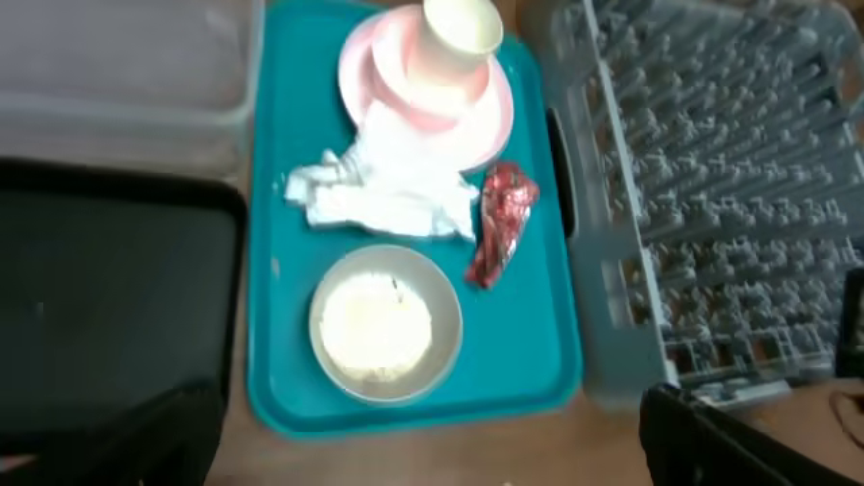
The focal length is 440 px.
1. Compute the distance along the gripper's forward axis from the finger tips to the wrapper at (500, 231). I need it in centimeters. Tell me briefly.
30.6 cm along the approach axis.
2. how far forward must the claw go to be level with the rice bowl at (385, 324)
I need it in centimeters. Tell me briefly.
23.1 cm forward.
3. The cup at (459, 33) relative to the end effector axis, up/down, as seen from the wrist camera, in centimeters? Tell me briefly.
7.0 cm up in the tool frame.
4. What side-to-side motion aligns the claw with the wrapper at (500, 231), in centimeters? Tell me briefly.
For the wrapper at (500, 231): 6.2 cm to the right.
5. Tell me if the napkin at (385, 203) is further right than the fingers.
No
6. Ignoring left-right and up-down, how far ahead of the fingers along the tool axis is the napkin at (385, 203), in centimeters? Answer in a sentence.
I'd say 29.3 cm.
7. Which way must you shift to be aligned with the cup at (459, 33): left or right? Tell me briefly.
Right for the cup at (459, 33).
